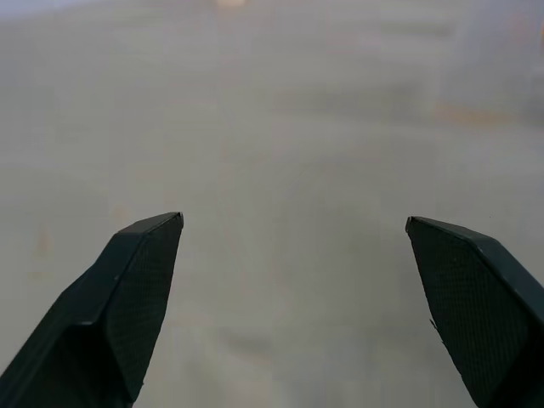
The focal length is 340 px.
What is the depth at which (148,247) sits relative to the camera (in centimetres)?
7.3

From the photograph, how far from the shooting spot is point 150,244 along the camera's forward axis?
0.244 feet

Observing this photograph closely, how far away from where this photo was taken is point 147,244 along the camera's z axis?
73 millimetres

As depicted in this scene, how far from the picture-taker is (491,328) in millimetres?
64

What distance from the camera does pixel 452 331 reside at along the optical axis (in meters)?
0.077

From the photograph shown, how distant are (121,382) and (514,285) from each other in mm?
76

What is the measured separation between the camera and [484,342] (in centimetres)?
6.6

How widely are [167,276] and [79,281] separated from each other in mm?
27

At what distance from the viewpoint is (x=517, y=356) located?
0.059m

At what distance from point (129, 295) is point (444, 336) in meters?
0.073

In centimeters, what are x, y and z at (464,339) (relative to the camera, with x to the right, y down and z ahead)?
(4.3, 2.9, 7.2)

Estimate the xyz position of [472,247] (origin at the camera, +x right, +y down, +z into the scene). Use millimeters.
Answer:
(43, 9, 71)

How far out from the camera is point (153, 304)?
0.249ft

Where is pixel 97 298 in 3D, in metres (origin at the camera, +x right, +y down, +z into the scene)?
(-0.030, 0.016, 0.059)

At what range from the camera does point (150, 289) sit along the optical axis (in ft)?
0.243

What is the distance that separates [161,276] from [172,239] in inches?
0.53

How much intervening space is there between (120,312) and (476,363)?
7.2 centimetres

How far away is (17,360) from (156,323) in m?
0.028
